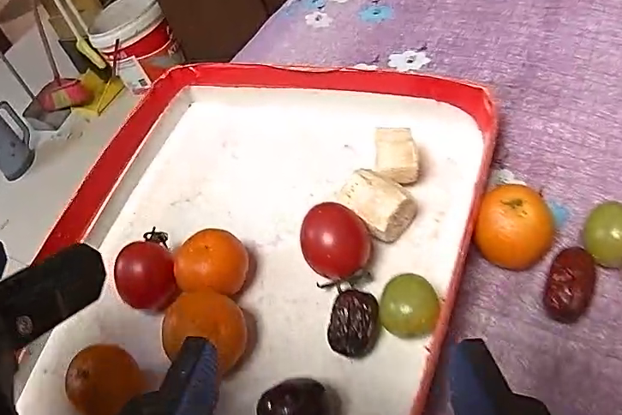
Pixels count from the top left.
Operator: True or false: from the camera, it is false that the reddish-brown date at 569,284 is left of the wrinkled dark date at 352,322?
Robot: true
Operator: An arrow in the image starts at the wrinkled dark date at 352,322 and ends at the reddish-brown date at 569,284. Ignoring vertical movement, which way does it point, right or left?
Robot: right
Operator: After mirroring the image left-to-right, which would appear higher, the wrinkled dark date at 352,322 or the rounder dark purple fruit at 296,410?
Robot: the wrinkled dark date
